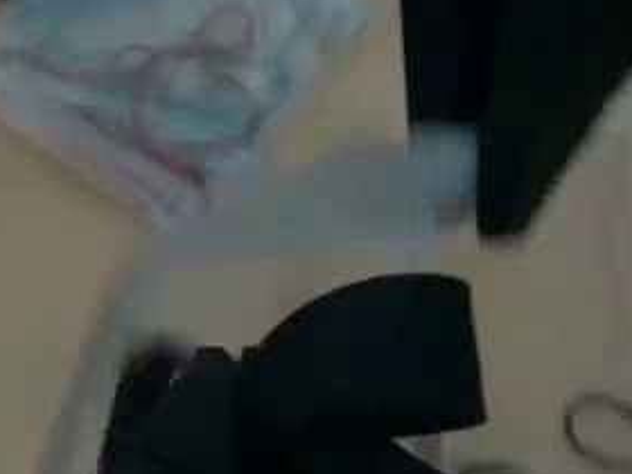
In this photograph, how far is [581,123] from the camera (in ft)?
0.358

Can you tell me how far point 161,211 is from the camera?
0.339 metres

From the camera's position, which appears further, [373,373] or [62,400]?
[62,400]

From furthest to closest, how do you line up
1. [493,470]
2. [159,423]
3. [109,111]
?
[109,111] > [493,470] > [159,423]

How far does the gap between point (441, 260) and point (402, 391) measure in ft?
0.807

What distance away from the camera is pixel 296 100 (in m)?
0.359

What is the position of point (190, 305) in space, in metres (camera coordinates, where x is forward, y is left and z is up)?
(0.323, 0.057, -0.031)

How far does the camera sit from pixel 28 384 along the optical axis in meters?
0.311

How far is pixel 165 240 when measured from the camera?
0.335 metres

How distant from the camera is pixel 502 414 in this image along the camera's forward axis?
0.304m

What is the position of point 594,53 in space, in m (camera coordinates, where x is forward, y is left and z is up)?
(0.103, -0.035, 0.024)

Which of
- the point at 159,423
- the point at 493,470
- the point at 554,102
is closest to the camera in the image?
the point at 159,423

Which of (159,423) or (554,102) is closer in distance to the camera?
(159,423)

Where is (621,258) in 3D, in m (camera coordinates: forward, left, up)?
(0.327, -0.122, -0.009)

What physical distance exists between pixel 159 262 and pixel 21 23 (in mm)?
154

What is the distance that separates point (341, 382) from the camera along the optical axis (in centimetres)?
8.6

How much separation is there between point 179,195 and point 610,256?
0.186 metres

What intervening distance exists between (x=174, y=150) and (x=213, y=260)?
5.8 cm

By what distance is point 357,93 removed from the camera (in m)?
0.360

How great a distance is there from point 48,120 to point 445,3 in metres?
0.291

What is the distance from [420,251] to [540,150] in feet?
0.740

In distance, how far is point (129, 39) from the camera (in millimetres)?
363

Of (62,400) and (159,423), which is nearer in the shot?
(159,423)
